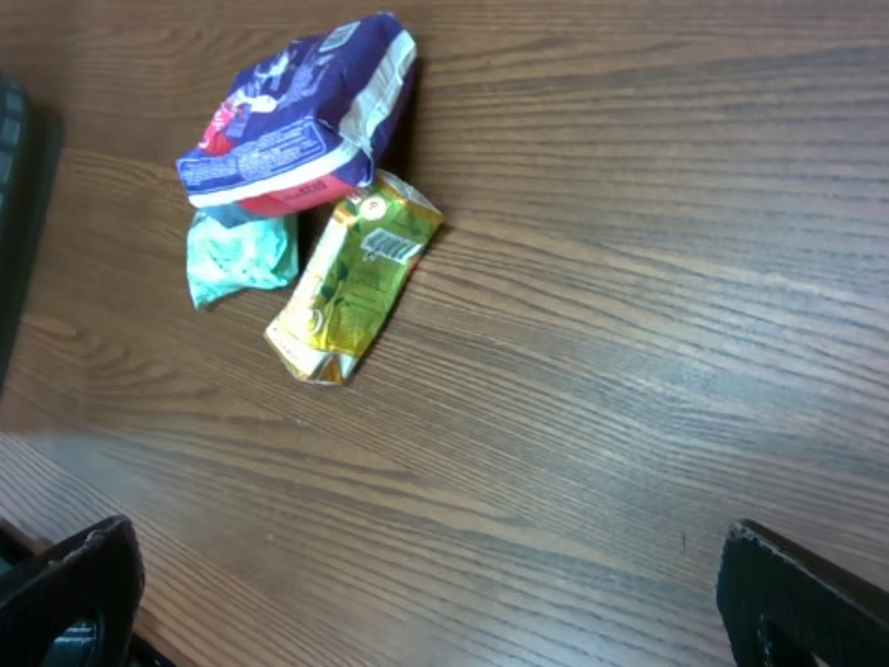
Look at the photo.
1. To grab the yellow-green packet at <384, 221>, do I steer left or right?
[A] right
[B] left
[B]
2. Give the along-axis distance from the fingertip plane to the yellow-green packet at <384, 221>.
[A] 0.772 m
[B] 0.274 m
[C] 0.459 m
[B]
